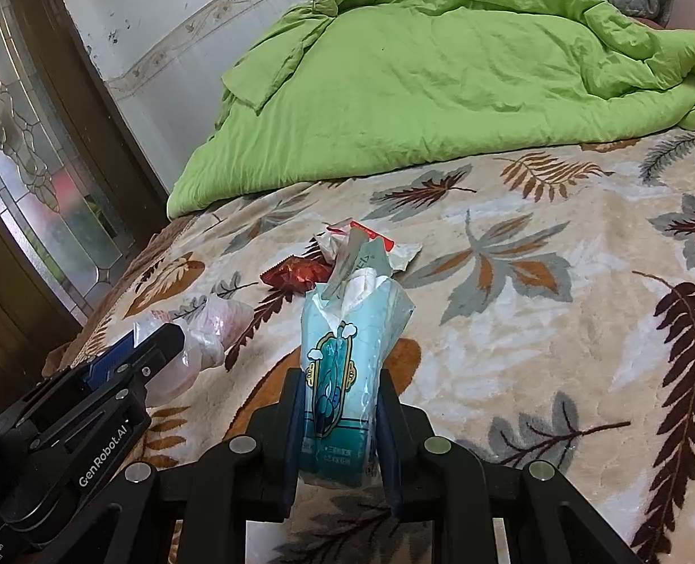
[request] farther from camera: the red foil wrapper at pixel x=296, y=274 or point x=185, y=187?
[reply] point x=185, y=187
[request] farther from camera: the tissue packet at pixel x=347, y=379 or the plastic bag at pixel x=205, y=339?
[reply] plastic bag
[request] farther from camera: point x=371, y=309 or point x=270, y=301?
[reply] point x=270, y=301
